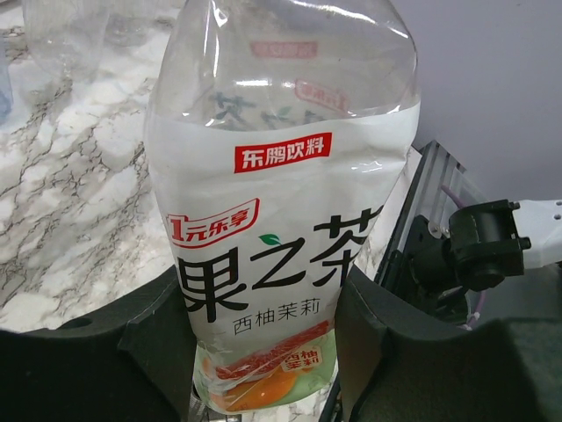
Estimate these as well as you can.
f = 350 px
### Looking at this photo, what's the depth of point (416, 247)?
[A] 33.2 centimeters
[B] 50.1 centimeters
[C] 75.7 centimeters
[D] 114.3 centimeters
B

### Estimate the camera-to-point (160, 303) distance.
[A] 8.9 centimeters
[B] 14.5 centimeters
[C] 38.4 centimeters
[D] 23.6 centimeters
A

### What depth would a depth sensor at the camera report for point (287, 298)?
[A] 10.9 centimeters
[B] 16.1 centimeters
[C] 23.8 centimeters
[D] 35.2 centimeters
A

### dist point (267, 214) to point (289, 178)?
1.1 centimeters

